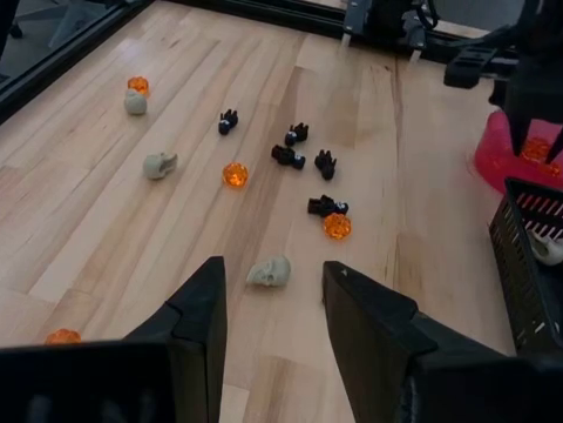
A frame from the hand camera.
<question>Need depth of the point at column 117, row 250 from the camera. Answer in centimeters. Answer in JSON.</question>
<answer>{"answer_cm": 27.7}</answer>
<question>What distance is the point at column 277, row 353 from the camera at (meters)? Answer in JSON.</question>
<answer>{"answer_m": 0.246}</answer>
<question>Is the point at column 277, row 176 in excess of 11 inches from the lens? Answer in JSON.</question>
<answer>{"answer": true}</answer>
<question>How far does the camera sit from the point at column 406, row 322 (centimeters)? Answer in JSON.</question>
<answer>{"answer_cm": 7.2}</answer>
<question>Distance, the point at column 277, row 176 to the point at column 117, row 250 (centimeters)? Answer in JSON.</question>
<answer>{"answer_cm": 15.7}</answer>
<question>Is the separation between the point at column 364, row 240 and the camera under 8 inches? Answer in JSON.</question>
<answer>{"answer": false}</answer>
